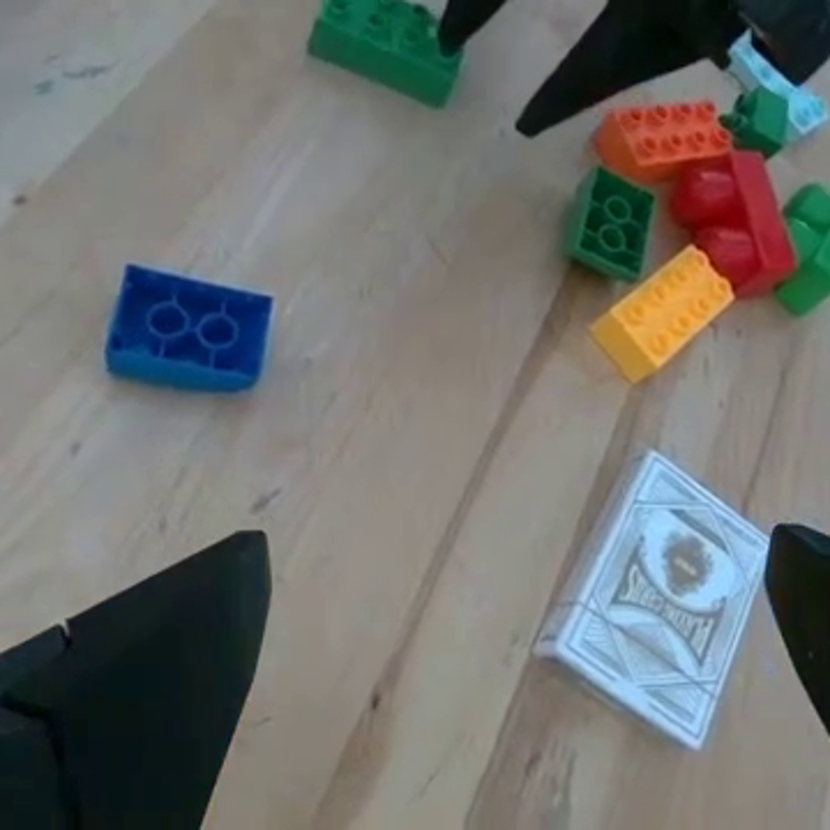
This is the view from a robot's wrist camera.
- Quick one: in the image, is the small blue brick at (190, 323) right of the green brick at (609, 222) or left of it?
Options: left | right
- left
- Is the small blue brick at (190, 323) more than 2cm wide from edge to edge?
Options: Yes | No
- Yes
